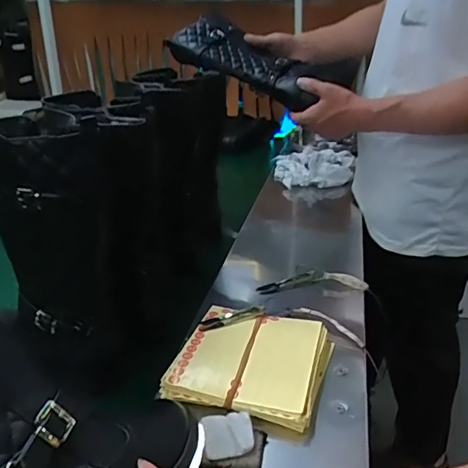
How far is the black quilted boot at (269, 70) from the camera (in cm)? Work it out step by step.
Opposite edges: (175, 33), (351, 88)
True size ≈ 35.2 cm
Size in pixels = √((351 - 175)² + (88 - 33)²) = 184 px
Focal length ≈ 470 px
Distance = focal length × true size / size in pixels = 470 × 35.2 / 184 = 89.9 cm
